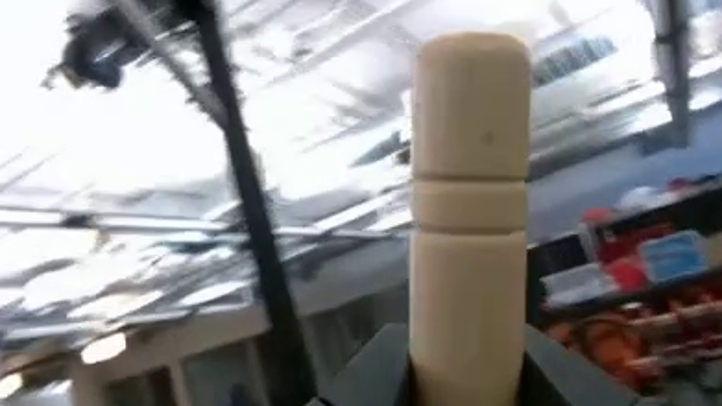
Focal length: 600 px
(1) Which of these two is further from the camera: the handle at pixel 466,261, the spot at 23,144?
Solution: The spot at 23,144
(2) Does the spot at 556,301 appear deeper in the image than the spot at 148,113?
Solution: No
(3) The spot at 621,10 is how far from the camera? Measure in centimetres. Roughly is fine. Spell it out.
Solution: Three hundred sixty-nine centimetres
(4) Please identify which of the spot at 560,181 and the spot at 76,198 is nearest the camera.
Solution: The spot at 76,198
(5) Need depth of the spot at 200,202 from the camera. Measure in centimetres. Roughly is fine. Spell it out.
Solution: Four hundred twenty-nine centimetres
